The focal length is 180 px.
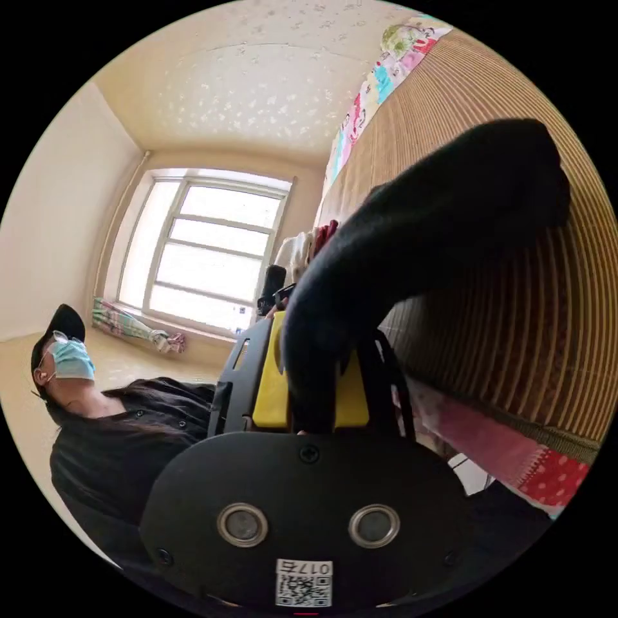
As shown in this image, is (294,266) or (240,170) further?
(240,170)

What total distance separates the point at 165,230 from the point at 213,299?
1.018 m

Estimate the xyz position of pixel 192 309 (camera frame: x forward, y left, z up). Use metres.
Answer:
(1.640, 1.211, 0.054)

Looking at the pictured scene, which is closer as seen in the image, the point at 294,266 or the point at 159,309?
the point at 294,266

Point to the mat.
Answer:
(515,335)

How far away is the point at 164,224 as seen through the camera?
4.887ft

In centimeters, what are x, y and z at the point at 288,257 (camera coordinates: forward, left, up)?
(76.7, 9.1, 25.4)

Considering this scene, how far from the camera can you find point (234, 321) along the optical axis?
1727 mm

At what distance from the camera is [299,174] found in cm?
154.2

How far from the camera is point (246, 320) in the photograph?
1746 mm

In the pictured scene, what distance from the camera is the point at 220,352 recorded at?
61.48 inches

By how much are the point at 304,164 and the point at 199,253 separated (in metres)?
1.451

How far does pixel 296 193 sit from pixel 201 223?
42.00 inches

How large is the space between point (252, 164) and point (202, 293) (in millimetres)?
1455

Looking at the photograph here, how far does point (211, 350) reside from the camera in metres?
1.538

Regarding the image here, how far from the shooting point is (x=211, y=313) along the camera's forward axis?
168.6 centimetres

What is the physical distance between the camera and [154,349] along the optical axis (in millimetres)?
1406
